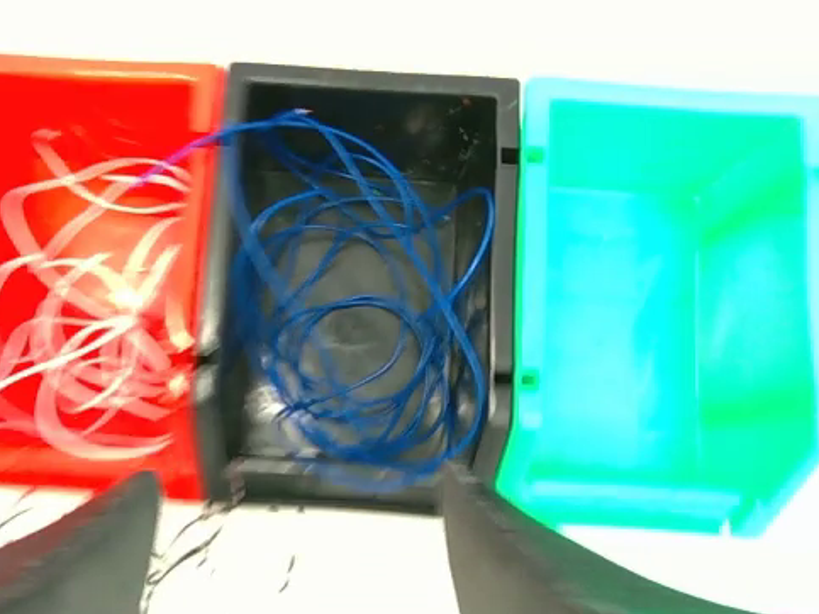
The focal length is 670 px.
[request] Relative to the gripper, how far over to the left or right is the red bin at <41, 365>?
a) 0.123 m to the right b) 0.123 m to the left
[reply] b)
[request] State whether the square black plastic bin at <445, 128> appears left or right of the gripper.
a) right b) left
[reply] a)
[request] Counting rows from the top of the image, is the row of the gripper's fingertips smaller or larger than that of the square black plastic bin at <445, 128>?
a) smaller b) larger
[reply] b)
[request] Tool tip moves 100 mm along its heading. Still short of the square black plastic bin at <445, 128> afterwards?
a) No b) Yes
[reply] b)
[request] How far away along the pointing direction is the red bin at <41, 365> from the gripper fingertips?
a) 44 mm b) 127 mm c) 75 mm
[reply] b)
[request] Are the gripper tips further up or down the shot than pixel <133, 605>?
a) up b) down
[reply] a)
